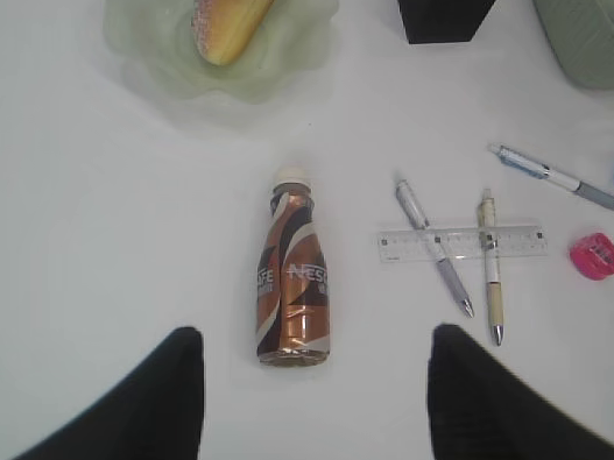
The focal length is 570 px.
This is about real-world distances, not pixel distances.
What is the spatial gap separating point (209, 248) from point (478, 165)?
274 millimetres

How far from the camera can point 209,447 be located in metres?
0.438

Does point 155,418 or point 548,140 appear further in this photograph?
point 548,140

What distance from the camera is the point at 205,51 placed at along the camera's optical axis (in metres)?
0.525

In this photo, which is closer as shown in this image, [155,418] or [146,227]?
[155,418]

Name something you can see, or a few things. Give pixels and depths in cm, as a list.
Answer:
- coffee bottle [295, 288]: 43.4 cm

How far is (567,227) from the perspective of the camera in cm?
55.4

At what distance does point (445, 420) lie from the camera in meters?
0.108

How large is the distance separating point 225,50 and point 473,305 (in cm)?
32.2

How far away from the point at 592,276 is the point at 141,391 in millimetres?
529

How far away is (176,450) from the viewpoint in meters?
0.100

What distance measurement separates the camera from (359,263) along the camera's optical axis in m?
0.508

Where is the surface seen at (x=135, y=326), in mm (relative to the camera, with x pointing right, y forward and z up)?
(-137, 461, -77)

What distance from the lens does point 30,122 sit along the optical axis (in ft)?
1.672

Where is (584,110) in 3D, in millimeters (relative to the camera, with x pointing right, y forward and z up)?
(293, 609, 127)

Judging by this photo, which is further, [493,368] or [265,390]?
[265,390]

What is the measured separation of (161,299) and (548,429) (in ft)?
1.379

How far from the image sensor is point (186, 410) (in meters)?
0.106
